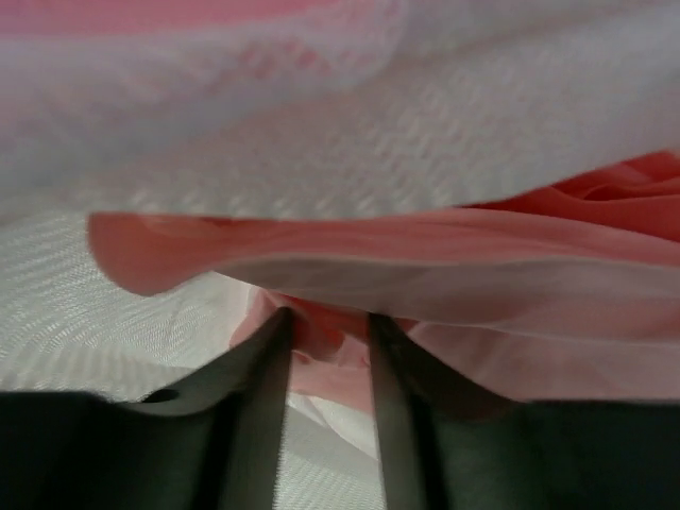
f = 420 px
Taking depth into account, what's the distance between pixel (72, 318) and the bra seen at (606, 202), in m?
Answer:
0.253 meters
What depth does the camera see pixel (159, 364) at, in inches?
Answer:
8.4 inches
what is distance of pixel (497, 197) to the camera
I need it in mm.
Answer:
136 millimeters
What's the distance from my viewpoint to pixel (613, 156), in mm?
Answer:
132 millimeters
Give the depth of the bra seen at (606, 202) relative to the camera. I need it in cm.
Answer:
13.1 centimeters
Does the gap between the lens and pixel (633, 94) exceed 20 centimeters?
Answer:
No
